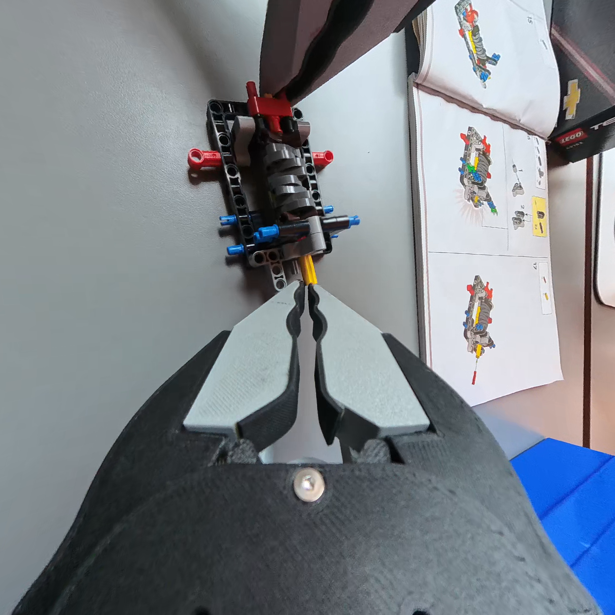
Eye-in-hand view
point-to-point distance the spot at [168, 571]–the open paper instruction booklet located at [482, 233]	28.6 centimetres
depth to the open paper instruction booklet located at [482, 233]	23.4 centimetres
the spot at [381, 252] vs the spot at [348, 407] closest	The spot at [348, 407]
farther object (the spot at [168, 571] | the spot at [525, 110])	The spot at [525, 110]
